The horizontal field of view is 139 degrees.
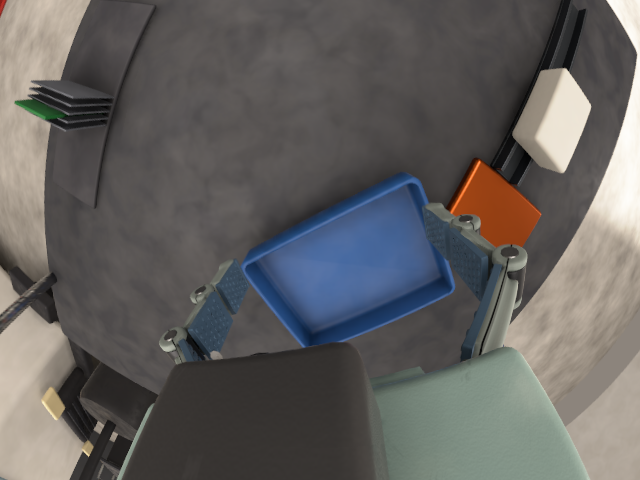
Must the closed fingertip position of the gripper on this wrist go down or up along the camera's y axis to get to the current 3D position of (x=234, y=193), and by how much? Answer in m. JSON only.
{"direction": "up", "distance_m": 0.047}

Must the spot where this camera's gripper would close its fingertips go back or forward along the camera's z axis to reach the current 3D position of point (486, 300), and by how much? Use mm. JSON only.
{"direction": "back", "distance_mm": 97}

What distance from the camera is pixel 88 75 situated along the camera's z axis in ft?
0.508

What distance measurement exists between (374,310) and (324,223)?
0.116 meters

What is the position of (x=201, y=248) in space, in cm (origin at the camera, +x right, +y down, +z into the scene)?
(-11.5, 0.8, 23.8)

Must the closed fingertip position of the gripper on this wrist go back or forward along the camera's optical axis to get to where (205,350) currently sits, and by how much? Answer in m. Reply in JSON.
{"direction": "back", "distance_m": 0.053}

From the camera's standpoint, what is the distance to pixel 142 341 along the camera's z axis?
301 millimetres

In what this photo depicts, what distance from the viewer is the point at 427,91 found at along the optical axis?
0.589 feet

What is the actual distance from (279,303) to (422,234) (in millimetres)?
147

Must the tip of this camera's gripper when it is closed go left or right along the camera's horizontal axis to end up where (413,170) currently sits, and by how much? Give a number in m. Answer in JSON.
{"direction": "right", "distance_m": 0.072}

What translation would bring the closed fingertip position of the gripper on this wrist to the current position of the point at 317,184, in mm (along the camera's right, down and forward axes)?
(-9, -53, 42)

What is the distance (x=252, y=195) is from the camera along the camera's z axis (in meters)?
0.218

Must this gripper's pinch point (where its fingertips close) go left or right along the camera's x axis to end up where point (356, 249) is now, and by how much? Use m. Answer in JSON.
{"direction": "right", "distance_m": 0.025}

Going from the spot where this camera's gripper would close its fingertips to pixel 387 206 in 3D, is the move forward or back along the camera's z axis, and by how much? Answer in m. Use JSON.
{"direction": "forward", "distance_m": 0.045}

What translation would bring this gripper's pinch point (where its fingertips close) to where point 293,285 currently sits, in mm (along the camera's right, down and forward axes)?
(-32, 36, 77)

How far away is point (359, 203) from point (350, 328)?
0.131m

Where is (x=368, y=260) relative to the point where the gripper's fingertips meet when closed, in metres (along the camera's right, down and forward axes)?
(0.037, 0.011, 0.066)

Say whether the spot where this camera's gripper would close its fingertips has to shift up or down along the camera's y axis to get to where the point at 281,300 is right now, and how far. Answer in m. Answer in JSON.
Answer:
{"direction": "down", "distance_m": 0.051}

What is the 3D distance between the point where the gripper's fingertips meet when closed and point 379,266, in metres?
0.085

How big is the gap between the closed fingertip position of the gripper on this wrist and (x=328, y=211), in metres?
0.048
